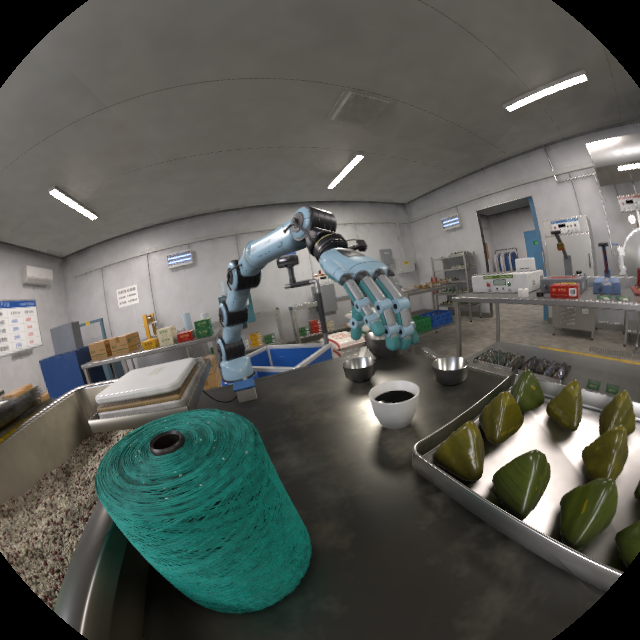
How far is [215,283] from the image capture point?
4.150 metres

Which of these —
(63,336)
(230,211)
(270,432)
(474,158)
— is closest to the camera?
(270,432)

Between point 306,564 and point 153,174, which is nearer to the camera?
point 306,564

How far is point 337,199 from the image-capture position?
4.725 m

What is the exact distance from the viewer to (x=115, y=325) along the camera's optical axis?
137.01 inches

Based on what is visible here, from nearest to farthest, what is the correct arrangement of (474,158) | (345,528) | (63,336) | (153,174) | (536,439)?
(345,528)
(536,439)
(63,336)
(153,174)
(474,158)

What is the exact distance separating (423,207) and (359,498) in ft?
19.798

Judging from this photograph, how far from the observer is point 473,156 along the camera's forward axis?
271.5cm

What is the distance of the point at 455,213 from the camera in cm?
411.2

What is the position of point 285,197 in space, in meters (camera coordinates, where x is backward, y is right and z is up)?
(-4.153, -0.666, 2.366)

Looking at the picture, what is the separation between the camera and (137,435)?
0.156 meters

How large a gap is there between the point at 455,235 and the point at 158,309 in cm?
618.7

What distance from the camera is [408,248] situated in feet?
18.197

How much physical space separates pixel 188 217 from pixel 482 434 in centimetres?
498.2

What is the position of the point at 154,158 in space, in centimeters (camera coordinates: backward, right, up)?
(-179.7, -188.0, 183.5)

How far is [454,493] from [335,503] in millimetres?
142

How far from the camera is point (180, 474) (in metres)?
0.112

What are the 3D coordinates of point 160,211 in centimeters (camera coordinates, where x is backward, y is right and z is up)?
(-317.1, -275.5, 187.4)

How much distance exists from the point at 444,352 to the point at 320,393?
274.7cm

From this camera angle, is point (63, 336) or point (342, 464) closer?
point (342, 464)

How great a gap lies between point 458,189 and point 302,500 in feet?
17.863

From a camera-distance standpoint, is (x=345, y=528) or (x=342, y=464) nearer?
(x=345, y=528)

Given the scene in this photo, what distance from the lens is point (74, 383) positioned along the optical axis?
4.640 ft
